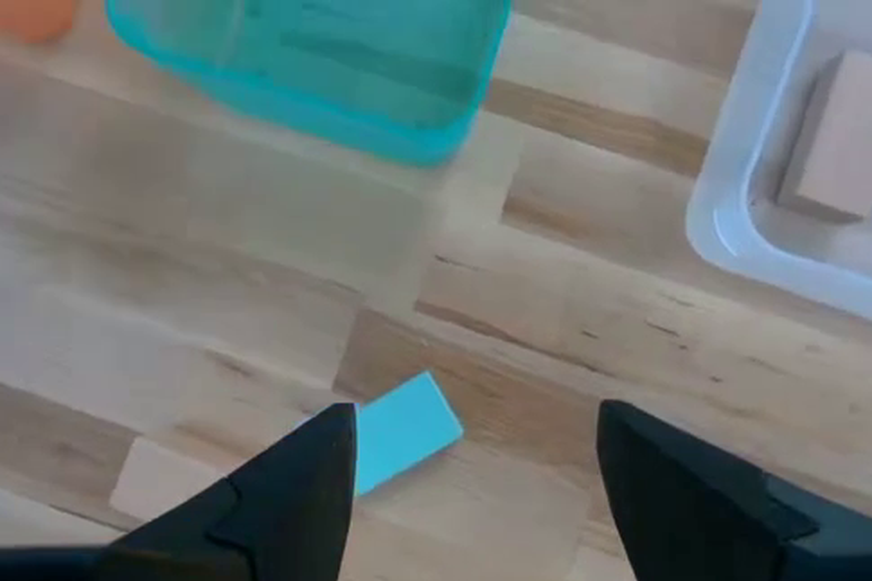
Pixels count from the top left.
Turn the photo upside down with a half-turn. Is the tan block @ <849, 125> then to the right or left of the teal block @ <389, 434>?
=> left
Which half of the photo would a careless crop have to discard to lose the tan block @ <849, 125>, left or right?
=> right
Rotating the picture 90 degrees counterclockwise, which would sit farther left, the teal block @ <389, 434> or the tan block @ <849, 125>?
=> the tan block
